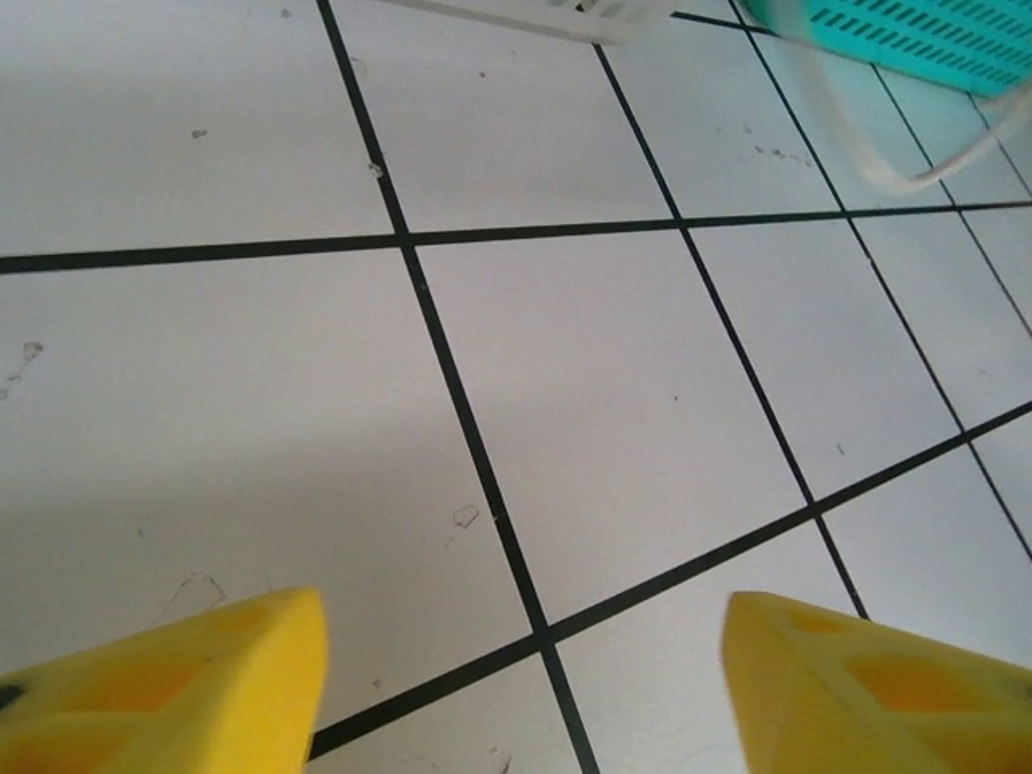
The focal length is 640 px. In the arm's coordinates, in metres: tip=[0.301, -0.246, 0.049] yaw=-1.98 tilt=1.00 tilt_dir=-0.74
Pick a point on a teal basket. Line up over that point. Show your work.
Teal basket: at (961, 44)
Spot straight below the gripper: (427, 644)
Gap right in the picture ≈ 0.251 m
Gap up in the picture ≈ 0.292 m
Picture right, in the arm's axes = (cos(yaw), sin(yaw)) = (cos(-1.98), sin(-1.98)) = (-0.398, -0.917)
Picture up, in the arm's axes = (-sin(yaw), cos(yaw)) = (0.917, -0.398)
Move = gap right × picture right + gap up × picture up = 0.251 × (-0.398, -0.917) + 0.292 × (0.917, -0.398) = (0.168, -0.346) m
Target = tip + move = (0.301, -0.246) + (0.168, -0.346) = (0.469, -0.592) m
Distance to move = √(0.168² + (-0.346)²) = 0.385 m
Lined up to begin with (within 0.02 m)? 0.385 ≥ 0.02, so no
